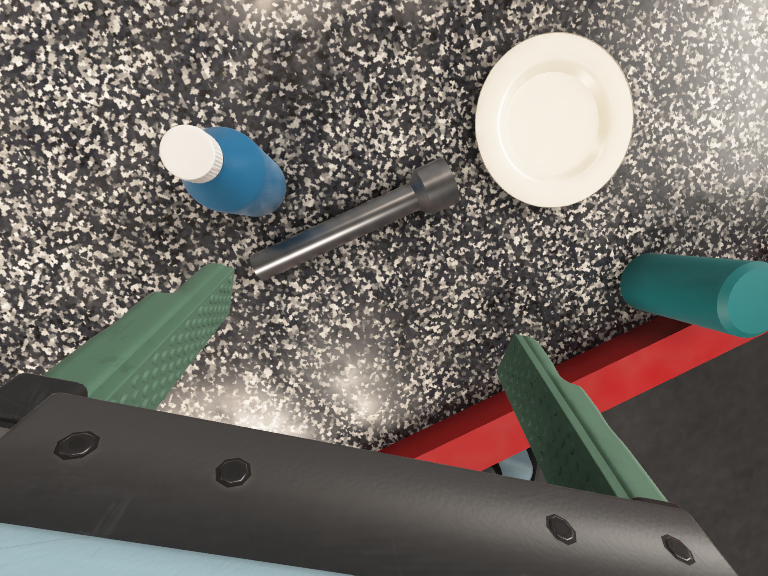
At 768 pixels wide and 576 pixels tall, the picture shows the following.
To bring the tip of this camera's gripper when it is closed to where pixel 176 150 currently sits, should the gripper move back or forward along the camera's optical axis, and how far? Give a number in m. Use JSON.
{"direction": "forward", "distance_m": 0.074}

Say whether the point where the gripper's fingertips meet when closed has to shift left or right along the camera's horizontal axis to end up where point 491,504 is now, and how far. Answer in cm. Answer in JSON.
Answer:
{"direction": "right", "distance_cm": 2.1}

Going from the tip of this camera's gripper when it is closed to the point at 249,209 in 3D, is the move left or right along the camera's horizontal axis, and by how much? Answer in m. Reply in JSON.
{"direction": "left", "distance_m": 0.108}

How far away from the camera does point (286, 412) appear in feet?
1.458

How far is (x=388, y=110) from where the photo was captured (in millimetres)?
405

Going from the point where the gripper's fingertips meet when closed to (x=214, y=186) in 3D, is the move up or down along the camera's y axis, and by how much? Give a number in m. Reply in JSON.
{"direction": "up", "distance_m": 0.084}

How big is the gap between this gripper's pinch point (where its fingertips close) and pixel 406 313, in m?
0.291

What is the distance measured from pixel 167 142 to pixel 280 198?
6.38 inches

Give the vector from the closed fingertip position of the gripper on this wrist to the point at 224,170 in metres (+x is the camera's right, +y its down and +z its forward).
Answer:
(-0.103, -0.093, 0.105)

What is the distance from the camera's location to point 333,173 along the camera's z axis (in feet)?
1.343

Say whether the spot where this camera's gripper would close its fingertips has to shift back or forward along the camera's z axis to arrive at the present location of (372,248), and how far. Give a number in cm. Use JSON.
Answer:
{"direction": "forward", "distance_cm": 27.4}

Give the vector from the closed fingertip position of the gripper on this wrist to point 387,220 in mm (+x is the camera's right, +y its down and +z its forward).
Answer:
(7, -83, 238)

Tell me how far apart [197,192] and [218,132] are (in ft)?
0.148

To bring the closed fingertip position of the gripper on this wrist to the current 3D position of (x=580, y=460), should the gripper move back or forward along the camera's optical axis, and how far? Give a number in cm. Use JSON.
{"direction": "back", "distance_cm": 5.1}

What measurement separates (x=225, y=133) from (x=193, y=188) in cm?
4.6

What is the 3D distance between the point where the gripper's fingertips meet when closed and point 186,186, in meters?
0.212

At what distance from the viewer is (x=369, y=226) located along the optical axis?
0.389 meters

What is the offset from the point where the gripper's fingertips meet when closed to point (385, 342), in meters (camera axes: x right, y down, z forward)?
(0.006, 0.049, 0.292)

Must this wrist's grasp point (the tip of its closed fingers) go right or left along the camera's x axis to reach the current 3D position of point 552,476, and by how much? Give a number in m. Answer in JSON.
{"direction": "right", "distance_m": 0.052}

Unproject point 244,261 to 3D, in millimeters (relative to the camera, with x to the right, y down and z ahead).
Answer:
(-151, -29, 414)
